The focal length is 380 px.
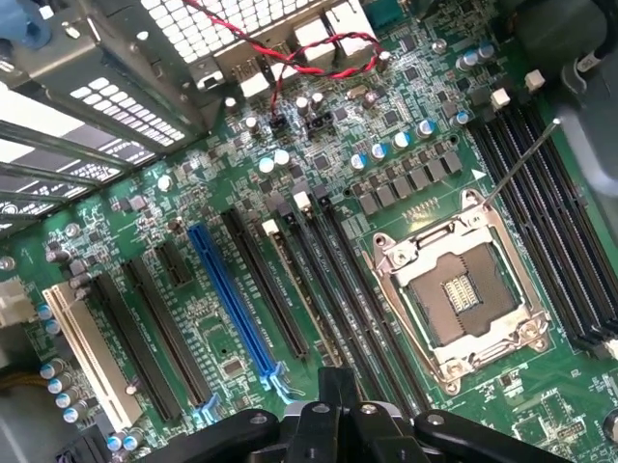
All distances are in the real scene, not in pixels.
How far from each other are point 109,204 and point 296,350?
0.441ft

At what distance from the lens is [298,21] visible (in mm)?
183

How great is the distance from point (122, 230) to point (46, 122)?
0.094 meters

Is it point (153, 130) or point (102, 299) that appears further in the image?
point (102, 299)

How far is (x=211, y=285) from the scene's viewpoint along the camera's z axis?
218 millimetres

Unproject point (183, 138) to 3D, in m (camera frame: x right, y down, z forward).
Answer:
(-0.067, -0.053, 0.204)

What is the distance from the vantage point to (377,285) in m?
0.217

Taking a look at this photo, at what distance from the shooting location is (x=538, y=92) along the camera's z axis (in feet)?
0.655

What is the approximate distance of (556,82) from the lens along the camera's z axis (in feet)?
0.668

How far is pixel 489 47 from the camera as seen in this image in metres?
0.205

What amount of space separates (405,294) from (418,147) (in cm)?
8.4

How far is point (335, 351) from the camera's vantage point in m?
0.216

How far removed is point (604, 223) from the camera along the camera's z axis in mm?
216

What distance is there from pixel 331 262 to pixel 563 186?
13.7 centimetres

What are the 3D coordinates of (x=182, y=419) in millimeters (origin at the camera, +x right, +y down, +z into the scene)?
(-73, 107, 220)

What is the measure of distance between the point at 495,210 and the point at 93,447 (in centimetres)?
26.1

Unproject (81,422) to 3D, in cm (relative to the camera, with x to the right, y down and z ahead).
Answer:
(-13.2, 10.9, 21.8)

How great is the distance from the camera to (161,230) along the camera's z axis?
216 mm

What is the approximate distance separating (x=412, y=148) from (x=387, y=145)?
0.014 m

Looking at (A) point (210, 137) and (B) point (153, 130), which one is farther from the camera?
(A) point (210, 137)
